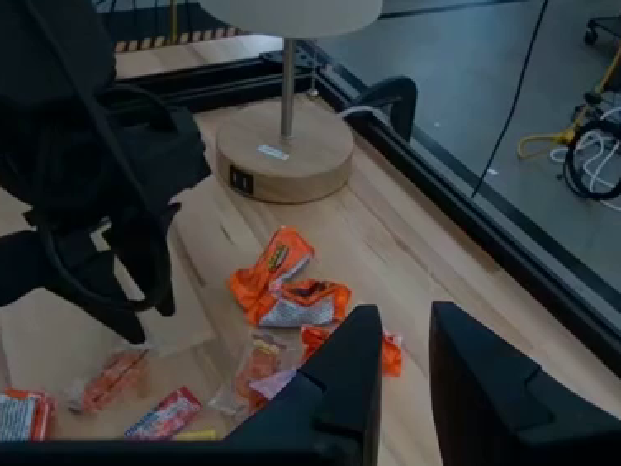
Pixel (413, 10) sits 329.7cm from the camera.
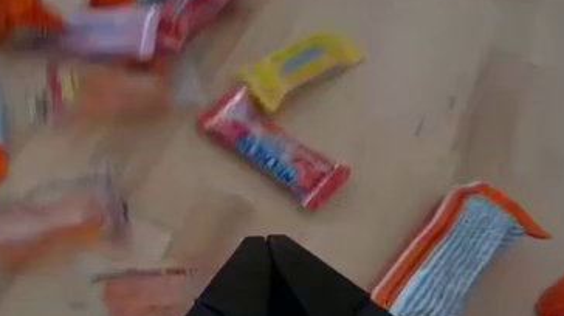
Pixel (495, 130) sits 24.3cm from the camera.
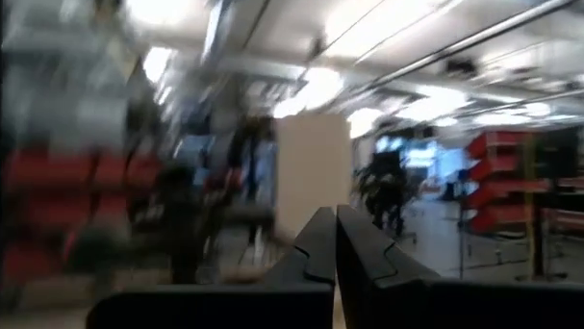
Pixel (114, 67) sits 350.0cm from the camera.
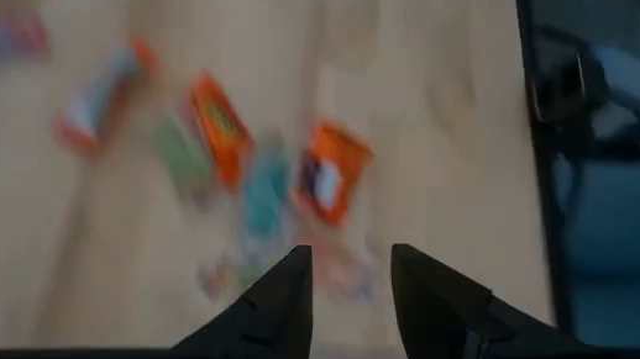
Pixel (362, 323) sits 25.2cm from the camera.
